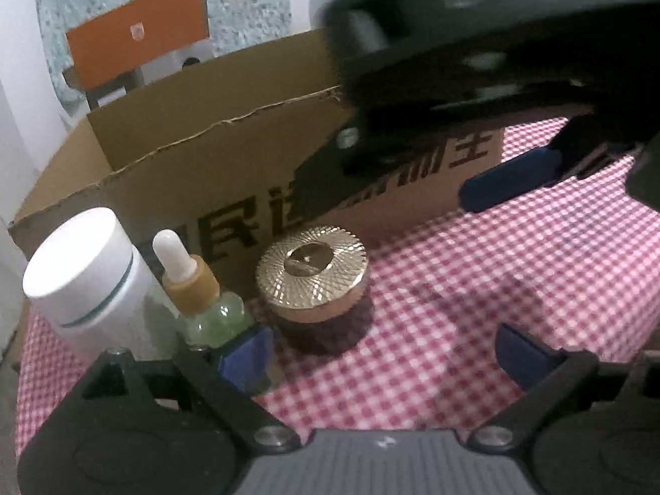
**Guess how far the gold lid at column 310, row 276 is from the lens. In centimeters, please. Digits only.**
17.2

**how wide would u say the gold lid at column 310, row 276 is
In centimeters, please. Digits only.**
5.4

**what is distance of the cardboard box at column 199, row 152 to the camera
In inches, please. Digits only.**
6.0

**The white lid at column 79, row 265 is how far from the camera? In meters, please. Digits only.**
0.098

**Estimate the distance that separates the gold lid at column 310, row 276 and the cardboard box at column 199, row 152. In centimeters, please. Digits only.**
7.9

